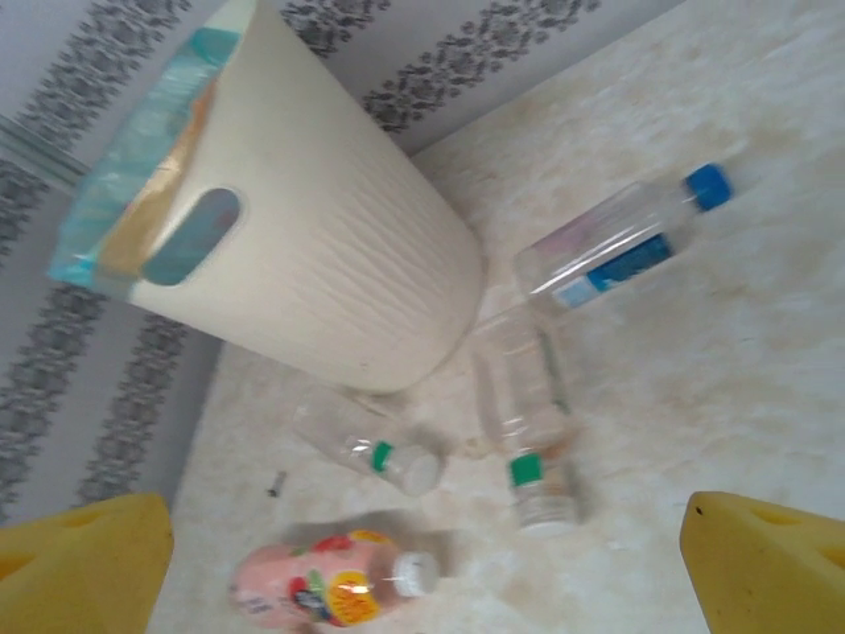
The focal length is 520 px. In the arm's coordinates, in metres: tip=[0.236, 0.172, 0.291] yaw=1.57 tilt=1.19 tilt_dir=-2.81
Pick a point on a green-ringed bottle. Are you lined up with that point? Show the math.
Green-ringed bottle: at (526, 414)
Spot straight below the gripper: (759, 626)
Error right in the picture ~ -0.094 m
Error up in the picture ~ 0.134 m
Picture right, in the arm's axes = (cos(yaw), sin(yaw)) = (cos(1.57), sin(1.57)) = (0.001, 1.000)
Picture up, in the arm's axes = (-sin(yaw), cos(yaw)) = (-1.000, 0.001)
Move = error right * picture right + error up * picture up = -0.094 * (0.001, 1.000) + 0.134 * (-1.000, 0.001) = (-0.134, -0.094) m
New position = tip + move = (0.236, 0.172) + (-0.134, -0.094) = (0.102, 0.078) m
Distance to move = sqrt((-0.134)**2 + (-0.094)**2) = 0.164 m
Lined up (within 0.02 m)? 0.164 >= 0.02, so no
